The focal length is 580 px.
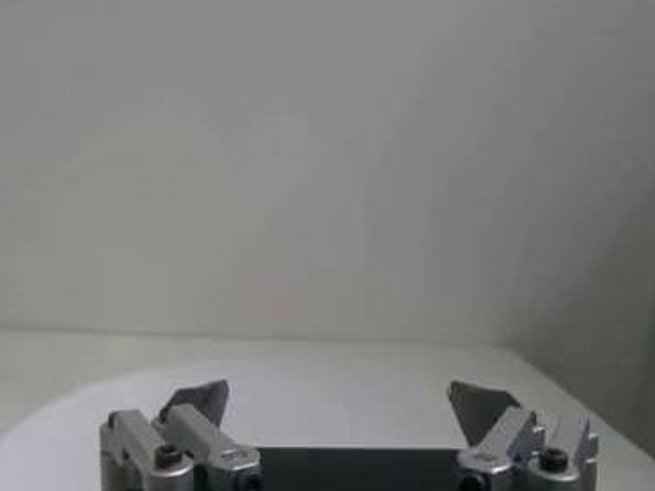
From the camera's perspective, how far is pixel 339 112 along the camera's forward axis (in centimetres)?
64.1

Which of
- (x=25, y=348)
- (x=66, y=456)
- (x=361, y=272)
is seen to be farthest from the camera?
(x=361, y=272)

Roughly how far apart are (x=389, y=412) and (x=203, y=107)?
0.371m

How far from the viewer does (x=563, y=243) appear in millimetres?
691

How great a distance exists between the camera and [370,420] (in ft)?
1.548

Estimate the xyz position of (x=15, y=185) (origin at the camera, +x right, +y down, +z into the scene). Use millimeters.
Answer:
(-340, -66, 623)

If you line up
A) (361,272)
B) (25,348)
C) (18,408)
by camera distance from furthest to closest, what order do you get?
(361,272), (25,348), (18,408)

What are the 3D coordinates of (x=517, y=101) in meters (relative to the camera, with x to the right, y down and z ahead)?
(0.212, -0.160, 0.656)

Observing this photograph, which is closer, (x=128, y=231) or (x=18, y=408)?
(x=18, y=408)

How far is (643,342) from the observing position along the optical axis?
72.3 cm

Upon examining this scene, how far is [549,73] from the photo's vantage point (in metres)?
0.654

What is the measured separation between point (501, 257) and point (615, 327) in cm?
17.4

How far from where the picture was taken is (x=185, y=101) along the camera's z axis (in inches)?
24.62

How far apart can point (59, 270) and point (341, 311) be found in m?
0.322

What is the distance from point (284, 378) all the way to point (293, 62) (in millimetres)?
333

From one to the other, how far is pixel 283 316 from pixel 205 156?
0.660 ft

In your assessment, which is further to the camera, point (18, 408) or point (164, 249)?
point (164, 249)

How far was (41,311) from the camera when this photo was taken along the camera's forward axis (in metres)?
0.646

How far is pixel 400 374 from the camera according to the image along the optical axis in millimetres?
587

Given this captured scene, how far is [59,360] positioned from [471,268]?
45.8 centimetres

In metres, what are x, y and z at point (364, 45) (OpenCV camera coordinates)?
(0.040, -0.216, 0.631)

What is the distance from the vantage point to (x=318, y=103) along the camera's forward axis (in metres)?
0.637
